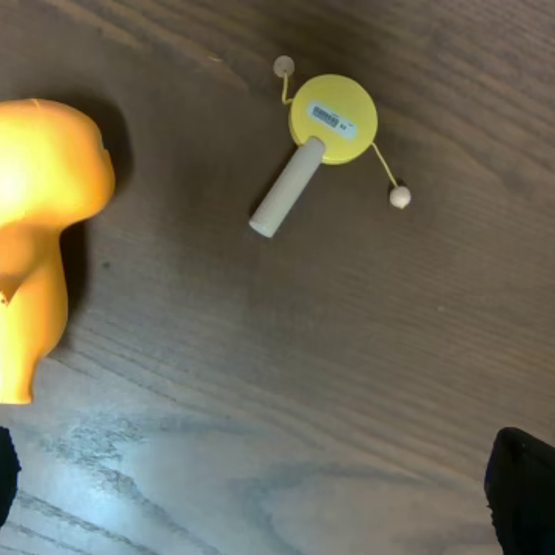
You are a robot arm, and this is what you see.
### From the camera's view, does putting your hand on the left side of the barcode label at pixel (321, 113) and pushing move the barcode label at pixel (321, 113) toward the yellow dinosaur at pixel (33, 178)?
no

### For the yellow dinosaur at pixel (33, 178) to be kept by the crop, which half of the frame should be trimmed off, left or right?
right

